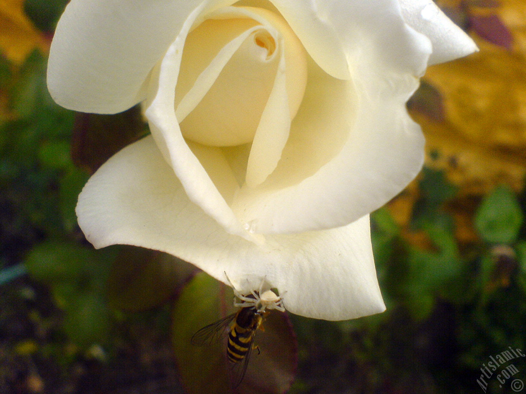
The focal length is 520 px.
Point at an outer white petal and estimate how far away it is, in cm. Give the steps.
Position in the image: (203, 242)
Endpoints: (85, 188), (381, 301)
Size in pixels = sqrt((381 - 85)^2 + (301 - 188)^2) = 317 px
Physical size ≈ 4.4 cm
Depth = focal length * physical size / size in pixels = 520 * 4.4 / 317 = 7.2 cm
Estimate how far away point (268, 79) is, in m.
0.075
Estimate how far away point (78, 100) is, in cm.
7.7
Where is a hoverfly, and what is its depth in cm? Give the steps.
Position in the image: (240, 328)
Endpoints: (230, 380), (263, 281)
Size in pixels = sqrt((263 - 230)^2 + (380 - 281)^2) = 104 px
Physical size ≈ 1.8 cm
Depth = focal length * physical size / size in pixels = 520 * 1.8 / 104 = 9.0 cm
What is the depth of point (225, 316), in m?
0.102
